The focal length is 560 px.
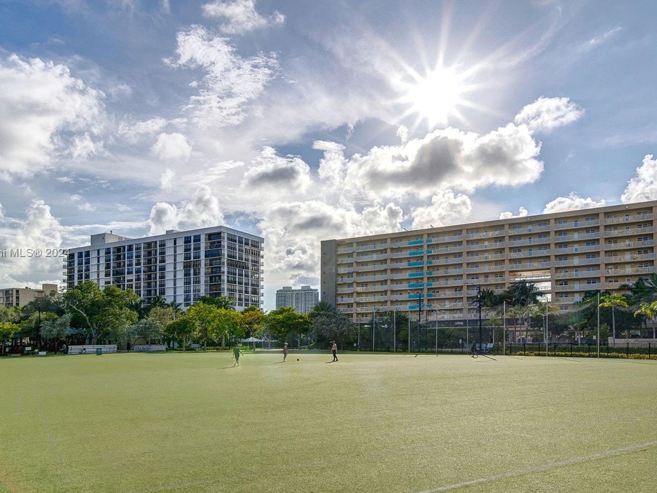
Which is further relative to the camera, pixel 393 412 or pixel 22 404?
pixel 22 404

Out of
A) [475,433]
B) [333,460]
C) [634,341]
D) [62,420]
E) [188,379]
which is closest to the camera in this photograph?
[333,460]

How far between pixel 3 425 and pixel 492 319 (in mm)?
62405

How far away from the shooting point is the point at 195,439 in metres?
10.2

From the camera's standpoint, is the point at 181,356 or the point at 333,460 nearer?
the point at 333,460

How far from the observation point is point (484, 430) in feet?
35.5

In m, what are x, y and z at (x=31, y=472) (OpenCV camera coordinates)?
(-4.22, 3.21, 7.95)

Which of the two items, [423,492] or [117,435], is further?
[117,435]

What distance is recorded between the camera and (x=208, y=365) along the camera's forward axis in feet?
130

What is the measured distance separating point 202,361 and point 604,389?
33.9 meters

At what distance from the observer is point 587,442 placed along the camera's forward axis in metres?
9.63

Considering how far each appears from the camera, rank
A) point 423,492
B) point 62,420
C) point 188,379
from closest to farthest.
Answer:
1. point 423,492
2. point 62,420
3. point 188,379

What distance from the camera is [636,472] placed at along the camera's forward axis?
7695mm

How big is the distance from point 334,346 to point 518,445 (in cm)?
3470

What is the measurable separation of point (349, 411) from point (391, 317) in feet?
211

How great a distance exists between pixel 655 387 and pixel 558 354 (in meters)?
39.1

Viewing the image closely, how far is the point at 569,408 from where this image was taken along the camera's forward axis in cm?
1365

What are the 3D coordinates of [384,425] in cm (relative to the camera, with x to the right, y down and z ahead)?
(115, 368, 1149)

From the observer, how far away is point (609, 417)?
40.0 ft

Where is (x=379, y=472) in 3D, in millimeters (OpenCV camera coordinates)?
(712, 3160, 7817)

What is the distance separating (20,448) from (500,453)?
8.03m

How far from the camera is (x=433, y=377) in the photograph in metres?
24.2

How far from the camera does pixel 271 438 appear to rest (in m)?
10.2
